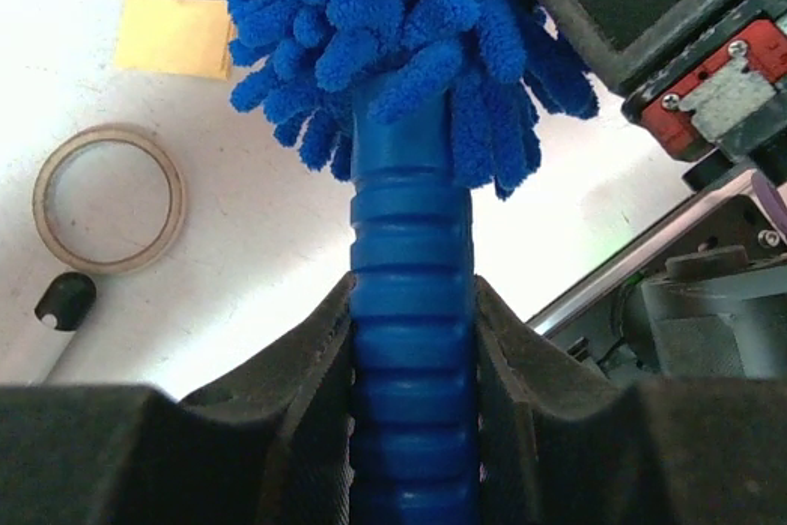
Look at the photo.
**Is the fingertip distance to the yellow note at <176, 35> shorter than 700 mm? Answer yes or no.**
Yes

